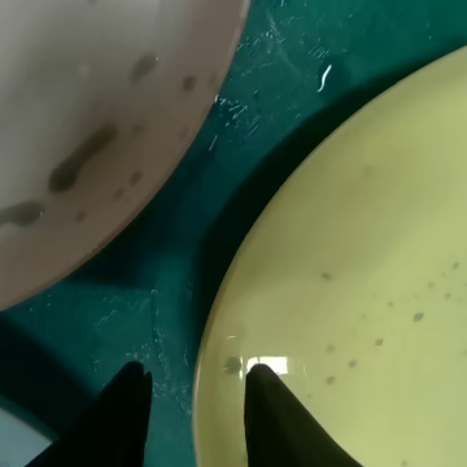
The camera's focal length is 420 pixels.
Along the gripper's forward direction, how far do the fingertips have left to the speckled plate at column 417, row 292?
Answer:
Still 3.3 centimeters.
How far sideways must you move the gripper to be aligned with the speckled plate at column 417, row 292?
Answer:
For the speckled plate at column 417, row 292: 6.6 centimeters to the right.
